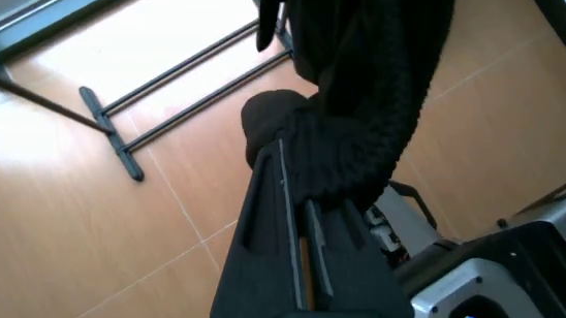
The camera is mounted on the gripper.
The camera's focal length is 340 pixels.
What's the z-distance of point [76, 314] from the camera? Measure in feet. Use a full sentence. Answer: The scene depth at point [76, 314] is 3.8ft.
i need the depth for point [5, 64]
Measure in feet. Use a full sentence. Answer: The estimated depth of point [5, 64] from the camera is 4.0ft.
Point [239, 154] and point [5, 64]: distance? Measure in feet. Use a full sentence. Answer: The vector from point [239, 154] to point [5, 64] has a length of 3.1ft.
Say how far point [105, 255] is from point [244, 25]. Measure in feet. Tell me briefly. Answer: Straight-line distance, point [105, 255] to point [244, 25]: 3.3ft.
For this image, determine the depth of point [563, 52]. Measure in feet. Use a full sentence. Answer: Looking through the camera, point [563, 52] is about 4.8ft away.
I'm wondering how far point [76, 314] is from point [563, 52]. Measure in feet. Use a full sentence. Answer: From point [563, 52] to point [76, 314] it is 7.1ft.
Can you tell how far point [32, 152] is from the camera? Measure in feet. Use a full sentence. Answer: In camera coordinates, point [32, 152] has a depth of 3.9ft.
